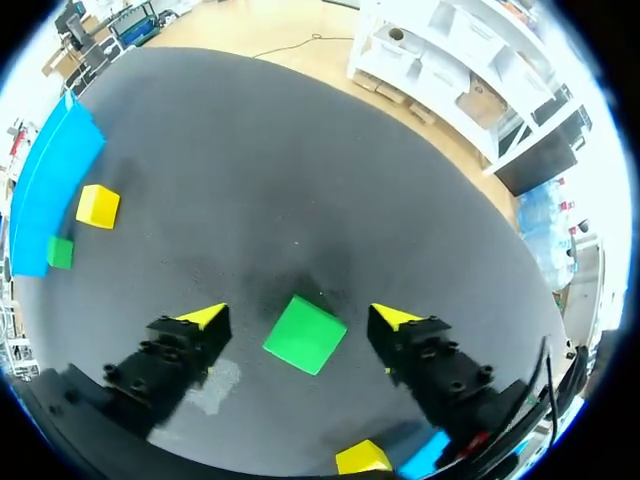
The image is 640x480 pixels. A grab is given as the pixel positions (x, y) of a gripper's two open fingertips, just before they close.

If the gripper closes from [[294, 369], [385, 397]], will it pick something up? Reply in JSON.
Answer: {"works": false, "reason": "slips"}

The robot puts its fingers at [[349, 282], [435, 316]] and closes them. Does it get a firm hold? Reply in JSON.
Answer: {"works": false, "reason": "misses"}

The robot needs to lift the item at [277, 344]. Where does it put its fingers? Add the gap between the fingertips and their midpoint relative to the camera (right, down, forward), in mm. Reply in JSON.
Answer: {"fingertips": [[264, 302], [344, 348]], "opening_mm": 52, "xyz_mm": [-1, 50, 107]}

